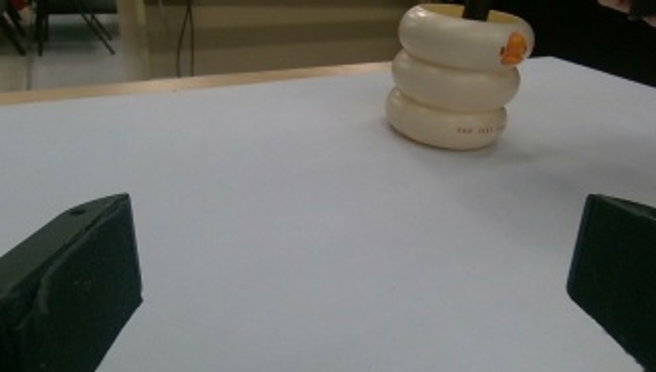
Estimate, in the real 3D scene, the distance from the spot at [31, 71] to the cream ribbed holder at [453, 91]. Measure in cm. -> 287.0 cm
Which one's further back, the spot at [418, 243] or the cream ribbed holder at [453, 91]? -> the cream ribbed holder at [453, 91]
Depth-wise, which is further back, the spot at [39, 55] or the spot at [539, 201]? -> the spot at [39, 55]
What's the straight distance from the spot at [39, 55] over to the spot at [83, 81] in cm? -> 65.0 cm
How far is the spot at [311, 132] from where the picture was taken in cm? -> 36.9 cm
Give me the depth of the spot at [83, 81]. Measure in cm. -> 240.5 cm
What's the z-distance of the spot at [384, 25] from the camera in cm? -> 181.6 cm
